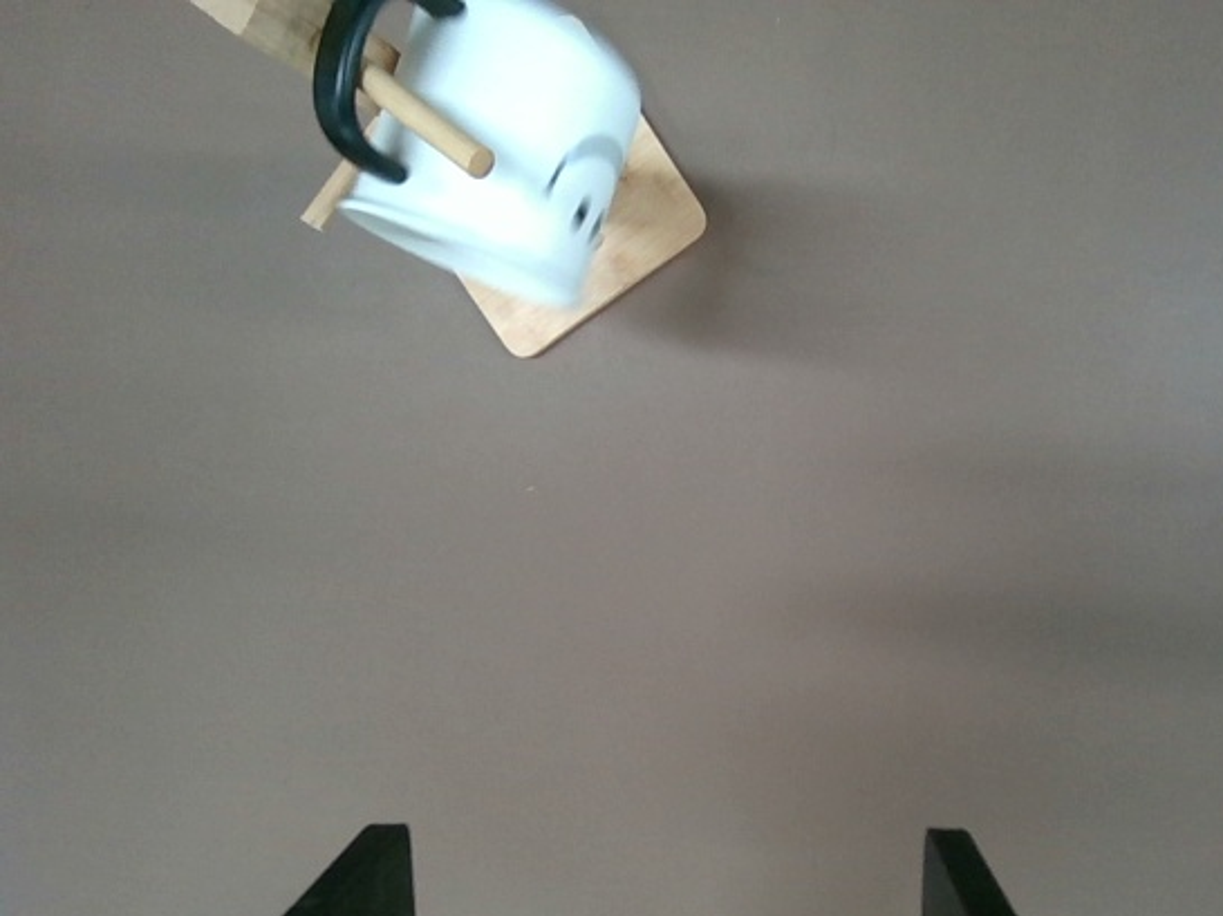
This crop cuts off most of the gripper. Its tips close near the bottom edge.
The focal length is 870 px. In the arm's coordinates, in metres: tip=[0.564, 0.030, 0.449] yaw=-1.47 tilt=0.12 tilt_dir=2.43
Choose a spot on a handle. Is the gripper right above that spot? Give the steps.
Handle: at (346, 34)
Spot straight below the gripper: (767, 522)
Error right in the image ≈ -0.111 m
Error up in the image ≈ 0.199 m
Image right, in the arm's axes = (cos(yaw), sin(yaw)) = (cos(-1.47), sin(-1.47)) = (0.101, -0.995)
Image up, in the arm's axes = (-sin(yaw), cos(yaw)) = (0.995, 0.101)
Move = error right × image right + error up × image up = -0.111 × (0.101, -0.995) + 0.199 × (0.995, 0.101) = (0.187, 0.131) m
Target = tip + move = (0.564, 0.030) + (0.187, 0.131) = (0.751, 0.161) m
Length of the move = √(0.187² + 0.131²) = 0.228 m
Lined up (within 0.02 m)? 0.228 ≥ 0.02, so no
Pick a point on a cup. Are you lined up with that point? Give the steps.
Cup: at (520, 77)
Spot straight below the gripper: (767, 522)
Error right in the image ≈ -0.069 m
Error up in the image ≈ 0.197 m
Image right, in the arm's axes = (cos(yaw), sin(yaw)) = (cos(-1.47), sin(-1.47)) = (0.101, -0.995)
Image up, in the arm's axes = (-sin(yaw), cos(yaw)) = (0.995, 0.101)
Move = error right × image right + error up × image up = -0.069 × (0.101, -0.995) + 0.197 × (0.995, 0.101) = (0.189, 0.089) m
Target = tip + move = (0.564, 0.030) + (0.189, 0.089) = (0.753, 0.119) m
Length of the move = √(0.189² + 0.089²) = 0.209 m
Lined up (within 0.02 m)? 0.209 ≥ 0.02, so no
